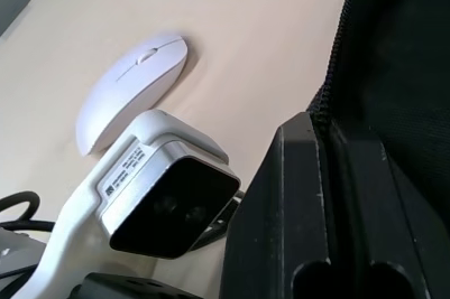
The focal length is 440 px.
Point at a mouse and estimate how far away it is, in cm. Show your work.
Position in the image: (140, 77)
Endpoints: (76, 142), (181, 37)
Span in pixels = sqrt((181 - 76)^2 + (142 - 37)^2) = 148 px
True span: about 10.6 cm
Distance = focal length * true span / span in pixels = 440 * 10.6 / 148 = 31.5 cm
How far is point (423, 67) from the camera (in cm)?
10.7
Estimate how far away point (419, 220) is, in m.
0.06
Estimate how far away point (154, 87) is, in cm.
30.0
